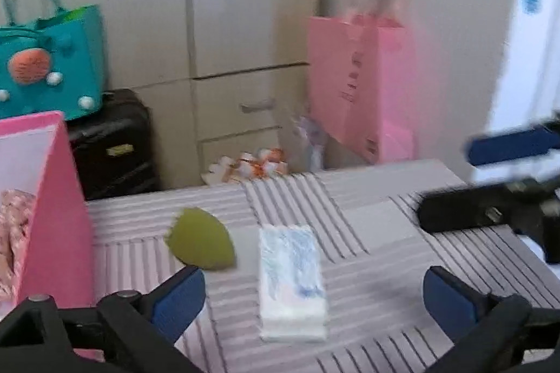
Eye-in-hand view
### Putting the green sponge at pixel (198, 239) and the small white packet at pixel (291, 283) in a lunchbox without changing their sideways order in the image, on which side does the small white packet at pixel (291, 283) end up: left or right?
A. left B. right
B.

### If a robot misplaced the green sponge onto the small white packet at pixel (291, 283)'s location, which direction in the image fixes it, right or left?
A. right B. left
B.

